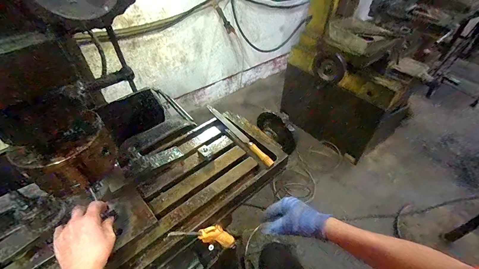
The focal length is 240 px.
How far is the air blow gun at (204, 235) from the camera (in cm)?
48.9
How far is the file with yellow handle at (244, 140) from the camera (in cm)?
64.2
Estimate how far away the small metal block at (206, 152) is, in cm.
57.1
